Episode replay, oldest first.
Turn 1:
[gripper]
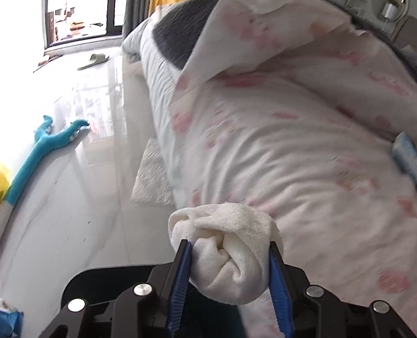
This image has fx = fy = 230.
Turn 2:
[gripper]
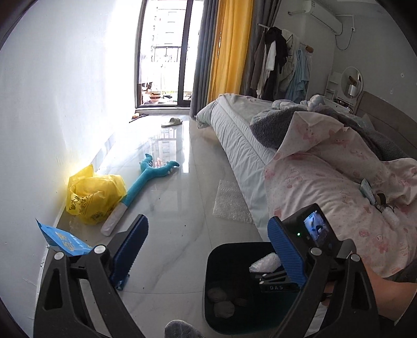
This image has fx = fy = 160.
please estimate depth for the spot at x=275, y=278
18.1 cm
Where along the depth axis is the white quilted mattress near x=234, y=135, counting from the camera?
76.4 cm
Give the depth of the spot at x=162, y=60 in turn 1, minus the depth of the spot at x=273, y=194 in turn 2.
11.4 cm
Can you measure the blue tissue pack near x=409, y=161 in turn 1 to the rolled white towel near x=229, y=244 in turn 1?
24.3 cm
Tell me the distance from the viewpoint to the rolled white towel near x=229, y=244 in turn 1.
10.9 cm
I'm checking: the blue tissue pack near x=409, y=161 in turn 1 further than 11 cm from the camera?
yes
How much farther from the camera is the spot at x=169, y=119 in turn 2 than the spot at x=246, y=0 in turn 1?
162.3 cm
